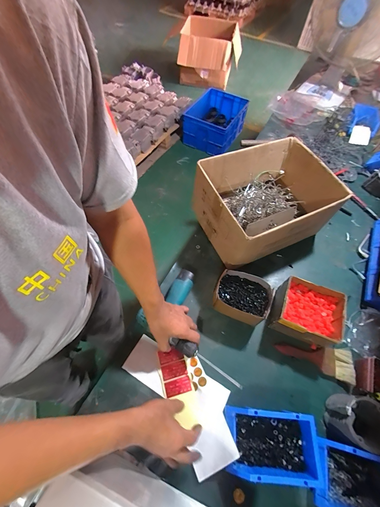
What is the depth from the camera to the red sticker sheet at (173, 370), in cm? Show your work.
Edge pixels: (172, 348), (182, 394)
Real size across the view ≈ 11.8 cm
Size in pixels = √((182 - 172)² + (394 - 348)²) = 47 px
Focal length ≈ 230 px
Depth = focal length · real size / size in pixels = 230 · 11.8 / 47 = 57.7 cm
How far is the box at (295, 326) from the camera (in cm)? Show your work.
Edge pixels: (273, 298), (344, 324)
Real size across the view ≈ 20.6 cm
Size in pixels = √((344 - 273)² + (324 - 298)²) = 76 px
Depth = focal length · real size / size in pixels = 230 · 20.6 / 76 = 62.3 cm
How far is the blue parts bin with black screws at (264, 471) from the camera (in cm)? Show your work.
Edge pixels: (225, 470), (320, 470)
Real size across the view ≈ 20.4 cm
Size in pixels = 320 - 225 = 95 px
Depth = focal length · real size / size in pixels = 230 · 20.4 / 95 = 49.4 cm
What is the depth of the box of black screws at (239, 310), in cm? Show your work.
Edge pixels: (216, 285), (270, 307)
Real size across the view ≈ 16.7 cm
Size in pixels = √((270 - 216)² + (307 - 285)²) = 58 px
Depth = focal length · real size / size in pixels = 230 · 16.7 / 58 = 66.2 cm
